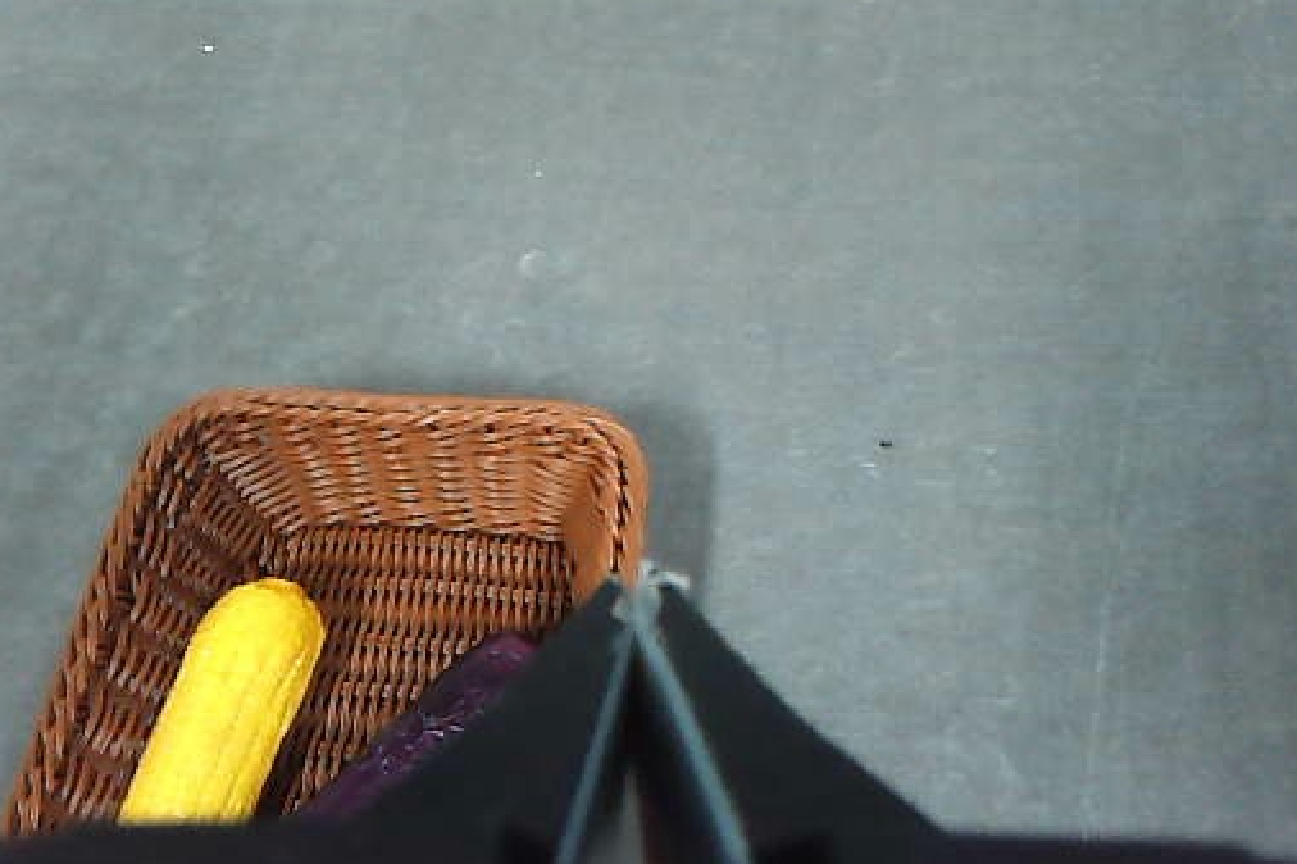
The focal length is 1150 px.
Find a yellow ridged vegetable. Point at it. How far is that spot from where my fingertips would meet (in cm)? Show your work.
Where the fingertips would meet: pixel (647, 603), depth ≈ 13.4 cm
Yellow ridged vegetable: pixel (255, 647), depth ≈ 40.5 cm
Ahead = object depth - fingertip depth = 40.5 - 13.4 = 27.1 cm
Right of the fingertips ≈ -13.7 cm
Down from the fingertips ≈ 6.7 cm
Distance = sqrt(ahead^2 + right^2 + down^2) = sqrt(27.1^2 + (-13.7)^2 + 6.7^2) = 31.1 cm
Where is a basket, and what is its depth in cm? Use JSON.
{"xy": [437, 524], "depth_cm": 47.1}
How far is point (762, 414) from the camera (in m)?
0.50
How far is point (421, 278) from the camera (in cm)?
55.6
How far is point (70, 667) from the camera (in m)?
0.40
